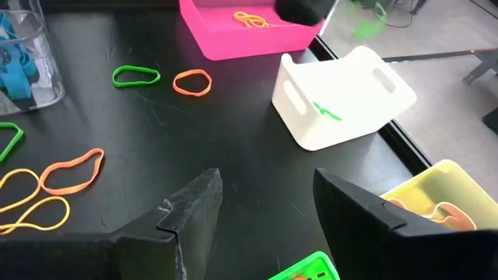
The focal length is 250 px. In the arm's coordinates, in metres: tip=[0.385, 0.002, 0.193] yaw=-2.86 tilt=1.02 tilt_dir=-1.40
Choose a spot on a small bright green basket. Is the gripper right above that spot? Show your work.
Small bright green basket: at (315, 267)
Spot straight below the gripper: (224, 268)
Gap right in the picture: about 0.084 m
Gap up in the picture: about -0.004 m
Picture right, in the arm's axes = (cos(yaw), sin(yaw)) = (cos(-2.86), sin(-2.86)) = (-0.961, -0.278)
Picture up, in the arm's axes = (-sin(yaw), cos(yaw)) = (0.278, -0.961)
Move = gap right * picture right + gap up * picture up = 0.084 * (-0.961, -0.278) + (-0.004) * (0.278, -0.961) = (-0.082, -0.020) m
New position = tip + move = (0.385, 0.002) + (-0.082, -0.020) = (0.303, -0.018) m
Distance to move = sqrt((-0.082)^2 + (-0.020)^2) = 0.084 m
Lined up (within 0.02 m)? 0.084 >= 0.02, so no
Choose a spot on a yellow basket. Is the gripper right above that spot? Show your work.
Yellow basket: at (443, 183)
Spot straight below the gripper: (224, 268)
Gap right in the picture: about 0.301 m
Gap up in the picture: about 0.112 m
Picture right, in the arm's axes = (cos(yaw), sin(yaw)) = (cos(-2.86), sin(-2.86)) = (-0.961, -0.278)
Picture up, in the arm's axes = (-sin(yaw), cos(yaw)) = (0.278, -0.961)
Move = gap right * picture right + gap up * picture up = 0.301 * (-0.961, -0.278) + 0.112 * (0.278, -0.961) = (-0.258, -0.191) m
New position = tip + move = (0.385, 0.002) + (-0.258, -0.191) = (0.127, -0.189) m
Distance to move = sqrt((-0.258)^2 + (-0.191)^2) = 0.321 m
Lined up (within 0.02 m)? 0.321 >= 0.02, so no
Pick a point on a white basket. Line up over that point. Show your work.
White basket: at (352, 85)
Spot straight below the gripper: (224, 268)
Gap right in the picture: about 0.216 m
Gap up in the picture: about 0.309 m
Picture right, in the arm's axes = (cos(yaw), sin(yaw)) = (cos(-2.86), sin(-2.86)) = (-0.961, -0.278)
Picture up, in the arm's axes = (-sin(yaw), cos(yaw)) = (0.278, -0.961)
Move = gap right * picture right + gap up * picture up = 0.216 * (-0.961, -0.278) + 0.309 * (0.278, -0.961) = (-0.122, -0.357) m
New position = tip + move = (0.385, 0.002) + (-0.122, -0.357) = (0.263, -0.355) m
Distance to move = sqrt((-0.122)^2 + (-0.357)^2) = 0.377 m
Already lined up (within 0.02 m)? 0.377 >= 0.02, so no
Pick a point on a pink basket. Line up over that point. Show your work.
Pink basket: at (227, 40)
Spot straight below the gripper: (224, 268)
Gap right in the picture: about -0.020 m
Gap up in the picture: about 0.340 m
Picture right, in the arm's axes = (cos(yaw), sin(yaw)) = (cos(-2.86), sin(-2.86)) = (-0.961, -0.278)
Picture up, in the arm's axes = (-sin(yaw), cos(yaw)) = (0.278, -0.961)
Move = gap right * picture right + gap up * picture up = -0.020 * (-0.961, -0.278) + 0.340 * (0.278, -0.961) = (0.114, -0.321) m
New position = tip + move = (0.385, 0.002) + (0.114, -0.321) = (0.499, -0.319) m
Distance to move = sqrt(0.114^2 + (-0.321)^2) = 0.341 m
Already lined up (within 0.02 m)? 0.341 >= 0.02, so no
